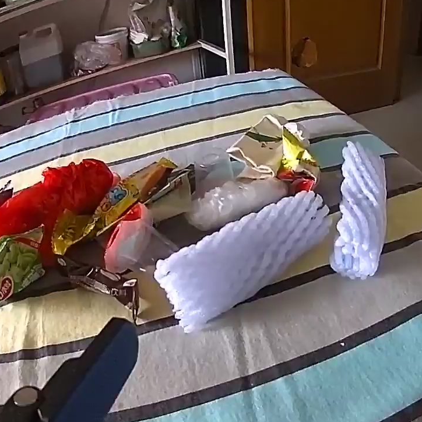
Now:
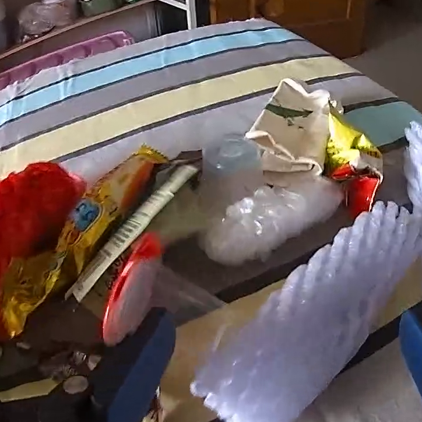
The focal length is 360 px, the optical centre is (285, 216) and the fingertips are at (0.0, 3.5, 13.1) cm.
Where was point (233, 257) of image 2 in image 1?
[203, 223]
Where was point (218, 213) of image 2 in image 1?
[198, 197]
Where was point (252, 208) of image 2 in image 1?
[219, 193]
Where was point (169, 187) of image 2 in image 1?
[172, 182]
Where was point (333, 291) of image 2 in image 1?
[252, 238]
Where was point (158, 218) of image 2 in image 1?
[162, 200]
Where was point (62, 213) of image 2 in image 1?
[102, 193]
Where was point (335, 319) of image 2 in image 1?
[252, 255]
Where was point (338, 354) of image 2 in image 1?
[252, 277]
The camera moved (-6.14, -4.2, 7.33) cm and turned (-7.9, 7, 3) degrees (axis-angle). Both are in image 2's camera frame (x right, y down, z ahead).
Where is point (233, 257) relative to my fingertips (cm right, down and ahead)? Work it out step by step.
Match in image 1: (203, 223)
Lens distortion: small
With the camera's turn undone = (203, 223) rotated by (7.9, -7, -3) degrees = (154, 178)
Disparity in x = 154 - 233 = -79 px
Pixels from centre = 154 - 285 = -131 px
Depth = (focal length × move right - pixels from centre × move ahead) / disparity = (360 × (-6.14) - (-131) × 7.33) / (-79) = (-2210.4 - (-960.23)) / (-79) = -1250.17 / (-79) = 15.8 cm
Right of the camera = (x - centre x) × depth / focal length = (233 - 285) × 15.8 / 360 = -2.3 cm
Down from the camera = (y - centre y) × depth / focal length = (257 - 216) × 15.8 / 360 = 1.8 cm
Offset = (right, down, depth) - fingertips = (-2.3, 1.8, 15.8) - (0.0, 3.5, 13.1) = (-2.3, -1.7, 2.7) cm
Between the fingers? no
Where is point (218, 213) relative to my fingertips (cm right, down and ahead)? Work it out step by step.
Match in image 1: (198, 197)
Lens distortion: small
With the camera's turn undone = (198, 197) rotated by (7.9, -7, -3) degrees = (146, 151)
Disparity in x = 146 - 218 = -72 px
Pixels from centre = 146 - 285 = -139 px
Depth = (focal length × move right - pixels from centre × move ahead) / disparity = (360 × (-6.14) - (-139) × 7.33) / (-72) = (-2210.4 - (-1018.87)) / (-72) = -1191.53 / (-72) = 16.5 cm
Right of the camera = (x - centre x) × depth / focal length = (218 - 285) × 16.5 / 360 = -3.1 cm
Down from the camera = (y - centre y) × depth / focal length = (213 - 216) × 16.5 / 360 = -0.1 cm
Offset = (right, down, depth) - fingertips = (-3.1, -0.1, 16.5) - (0.0, 3.5, 13.1) = (-3.1, -3.6, 3.4) cm
Between the fingers? no
